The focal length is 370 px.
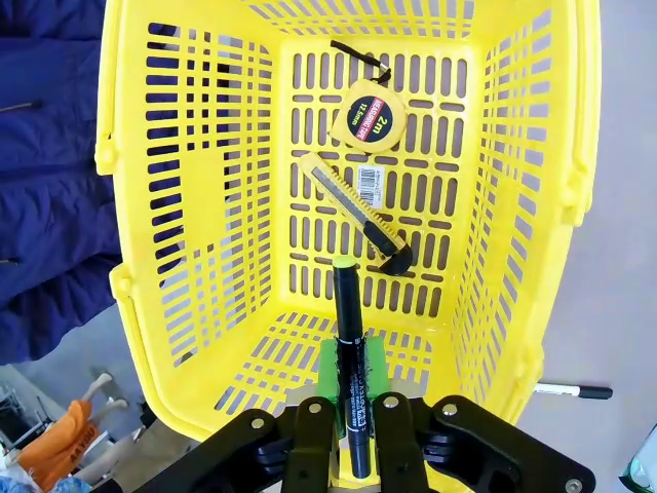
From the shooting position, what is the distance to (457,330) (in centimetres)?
31.7

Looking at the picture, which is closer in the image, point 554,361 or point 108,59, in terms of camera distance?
point 108,59

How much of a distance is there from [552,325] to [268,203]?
31.9 centimetres

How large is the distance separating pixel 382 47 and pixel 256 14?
0.373ft

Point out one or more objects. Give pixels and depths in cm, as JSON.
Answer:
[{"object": "yellow utility knife", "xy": [354, 209], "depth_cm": 34.2}, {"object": "slim black marker", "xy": [349, 364], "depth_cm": 13.6}, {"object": "yellow-and-black tape measure", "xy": [370, 115], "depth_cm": 29.8}, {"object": "basket floor", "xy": [431, 220], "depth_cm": 33.3}]

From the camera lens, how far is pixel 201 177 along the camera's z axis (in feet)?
0.881

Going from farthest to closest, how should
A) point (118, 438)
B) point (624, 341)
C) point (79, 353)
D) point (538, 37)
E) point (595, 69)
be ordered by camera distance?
point (118, 438) → point (79, 353) → point (624, 341) → point (538, 37) → point (595, 69)

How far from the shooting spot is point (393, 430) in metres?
0.089

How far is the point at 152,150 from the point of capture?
0.232 m

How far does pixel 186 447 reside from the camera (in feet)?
5.170

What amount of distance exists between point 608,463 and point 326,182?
549 millimetres

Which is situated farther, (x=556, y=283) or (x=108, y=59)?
(x=108, y=59)

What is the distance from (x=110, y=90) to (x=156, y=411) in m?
0.240

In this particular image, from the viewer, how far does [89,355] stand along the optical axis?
87.86 inches

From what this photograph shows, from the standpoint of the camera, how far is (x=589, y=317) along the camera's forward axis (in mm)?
315

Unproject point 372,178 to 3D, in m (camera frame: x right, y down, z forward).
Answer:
(0.041, -0.066, 0.336)

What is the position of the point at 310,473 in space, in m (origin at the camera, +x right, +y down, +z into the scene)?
(-0.004, 0.051, 0.074)

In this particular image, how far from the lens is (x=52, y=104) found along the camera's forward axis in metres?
0.302
